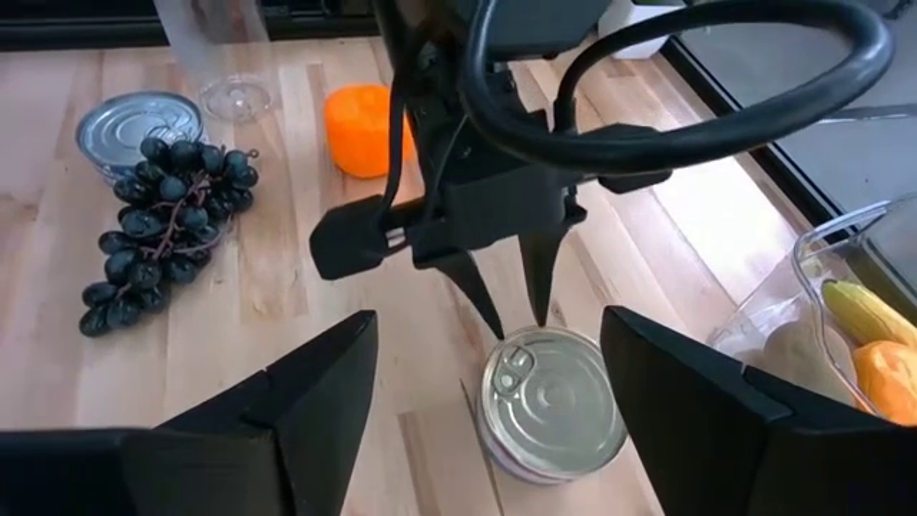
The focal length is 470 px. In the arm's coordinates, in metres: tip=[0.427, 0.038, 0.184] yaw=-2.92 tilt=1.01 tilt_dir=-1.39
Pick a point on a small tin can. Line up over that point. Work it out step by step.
Small tin can: at (552, 430)
Going straight down, the gripper lands at: (453, 491)
Offset right in the image ≈ 0.050 m
Offset up in the image ≈ 0.023 m
Image right, in the arm's axes = (cos(yaw), sin(yaw)) = (cos(-2.92), sin(-2.92)) = (-0.976, -0.220)
Image up, in the arm's axes = (-sin(yaw), cos(yaw)) = (0.220, -0.976)
Move = offset right × image right + offset up × image up = 0.050 × (-0.976, -0.220) + 0.023 × (0.220, -0.976) = (-0.044, -0.033) m
Target = tip + move = (0.427, 0.038) + (-0.044, -0.033) = (0.383, 0.005) m
Distance to move = √((-0.044)² + (-0.033)²) = 0.055 m
Lined up before moving (within 0.02 m)? 0.055 ≥ 0.02, so no
